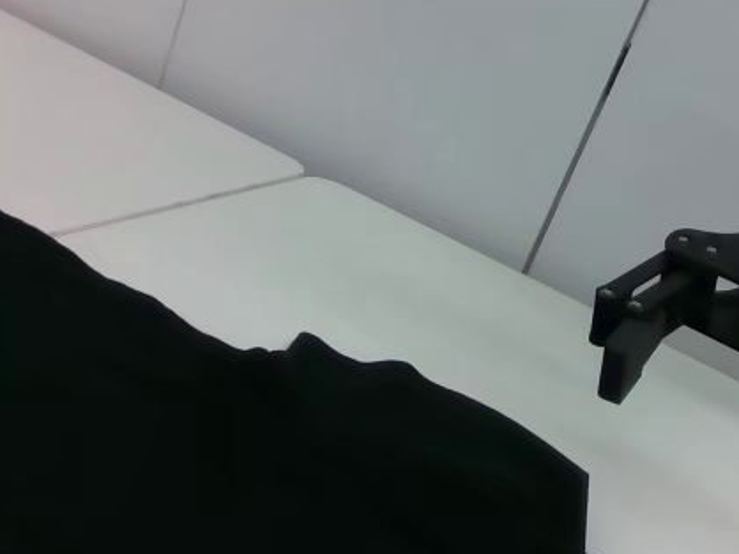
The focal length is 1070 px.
Of the point at (476, 301) and the point at (260, 158), the more distant from the viewpoint is the point at (260, 158).
The point at (614, 137) appears at a camera distance of 87.9 cm.
In camera coordinates, the point at (508, 517) has a depth of 50.7 cm.
The point at (246, 301) appears at a camera distance of 64.8 cm.
The camera is separated from the point at (508, 365) by 70.7 cm.
